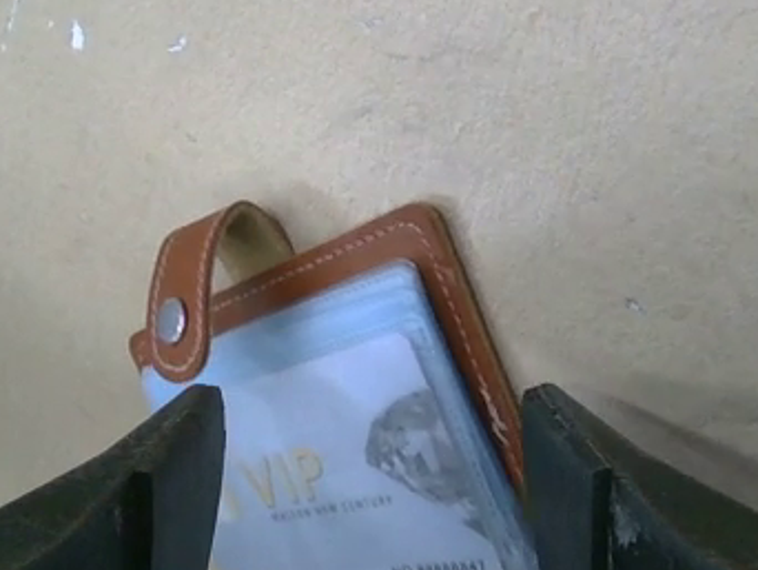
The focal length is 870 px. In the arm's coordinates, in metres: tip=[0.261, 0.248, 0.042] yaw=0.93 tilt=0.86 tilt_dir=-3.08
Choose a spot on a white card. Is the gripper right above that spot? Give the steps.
White card: at (364, 509)
Where the gripper would land: (436, 368)
Offset right in the image ≈ -0.018 m
Offset up in the image ≈ -0.036 m
Image right, in the arm's axes = (cos(yaw), sin(yaw)) = (cos(0.93), sin(0.93)) = (0.598, 0.802)
Image up, in the arm's axes = (-sin(yaw), cos(yaw)) = (-0.802, 0.598)
Move = offset right × image right + offset up × image up = -0.018 × (0.598, 0.802) + (-0.036) × (-0.802, 0.598) = (0.018, -0.036) m
New position = tip + move = (0.261, 0.248) + (0.018, -0.036) = (0.279, 0.212) m
Length of the move = √(0.018² + (-0.036)²) = 0.040 m
Lined up (within 0.02 m)? 0.040 ≥ 0.02, so no
